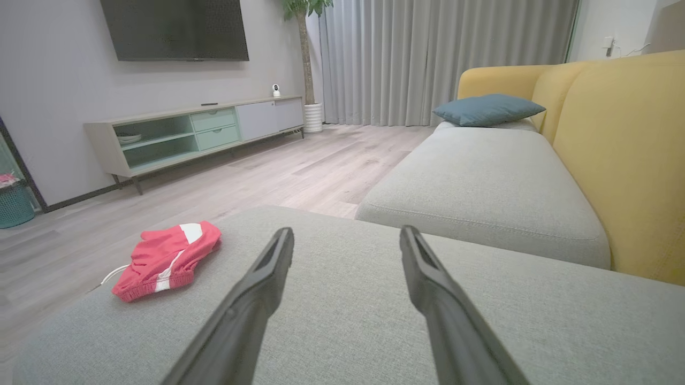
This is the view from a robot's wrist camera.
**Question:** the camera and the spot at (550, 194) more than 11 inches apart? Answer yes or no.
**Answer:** Yes.

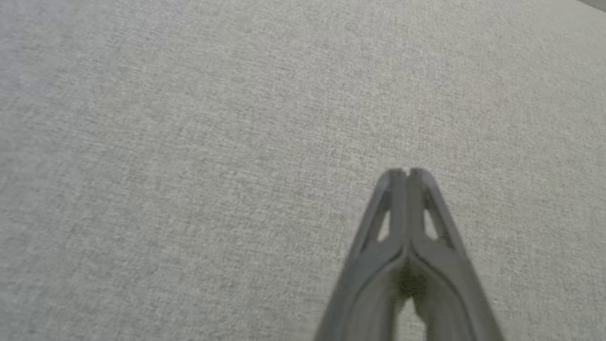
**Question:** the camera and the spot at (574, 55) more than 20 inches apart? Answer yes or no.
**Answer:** No.

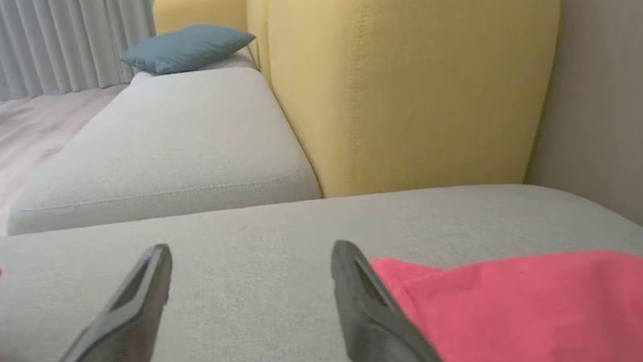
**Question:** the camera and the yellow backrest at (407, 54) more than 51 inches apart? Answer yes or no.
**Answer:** No.

